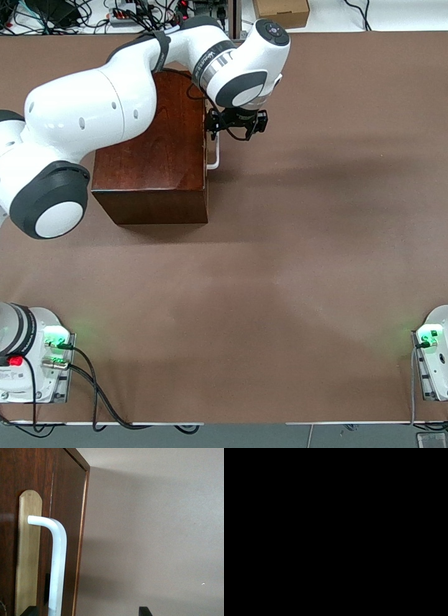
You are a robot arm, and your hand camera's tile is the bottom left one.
> In the image, to point at the drawer at pixel (22, 531), up or down for the end effector? Tell me briefly.
Up, in the image.
> Tell me the sideways offset of the drawer at pixel (22, 531) relative to the end effector. Give it in centimeters. Answer in a sentence.
I'd say 5.2 cm to the left.
> How far does the drawer at pixel (22, 531) lie from the point of view of this shot in centimeters? Tell me briefly.
Approximately 13.9 cm.
